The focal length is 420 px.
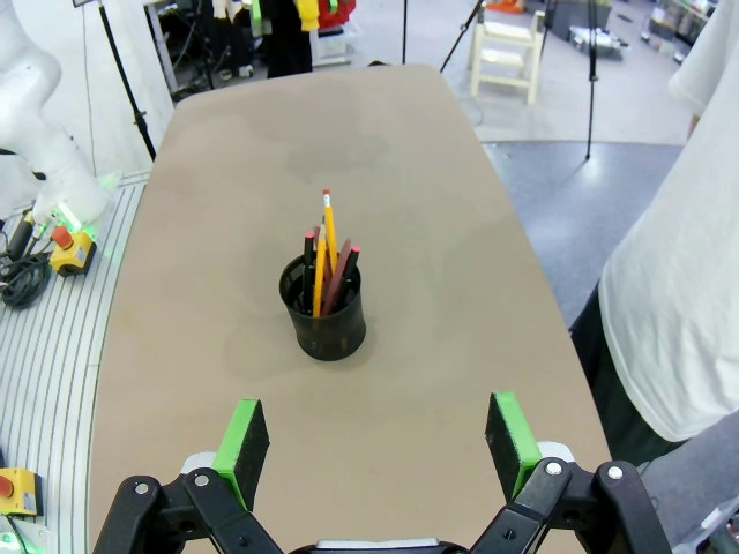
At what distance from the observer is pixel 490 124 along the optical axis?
2.265 meters

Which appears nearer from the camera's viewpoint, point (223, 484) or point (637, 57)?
point (223, 484)

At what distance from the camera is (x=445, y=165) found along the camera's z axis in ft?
2.161

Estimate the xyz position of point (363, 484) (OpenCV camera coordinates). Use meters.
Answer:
(-0.007, 0.196, 0.391)

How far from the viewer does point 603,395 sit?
63.5 centimetres

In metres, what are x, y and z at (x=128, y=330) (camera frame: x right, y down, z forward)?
(-0.324, 0.055, 0.499)

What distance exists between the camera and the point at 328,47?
9.001 feet

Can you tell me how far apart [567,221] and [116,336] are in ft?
6.220

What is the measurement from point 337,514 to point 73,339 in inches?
23.69

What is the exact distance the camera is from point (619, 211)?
6.147 ft

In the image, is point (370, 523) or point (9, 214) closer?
point (370, 523)

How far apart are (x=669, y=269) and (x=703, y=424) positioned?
9.71 inches

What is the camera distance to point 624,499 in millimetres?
75

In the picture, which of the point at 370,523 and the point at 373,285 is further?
the point at 373,285

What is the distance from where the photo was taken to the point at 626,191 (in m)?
1.957

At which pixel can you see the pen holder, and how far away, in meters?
(323, 308), 0.433 meters

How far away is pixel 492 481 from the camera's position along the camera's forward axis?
38.5 centimetres

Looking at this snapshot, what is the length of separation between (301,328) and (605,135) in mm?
2589
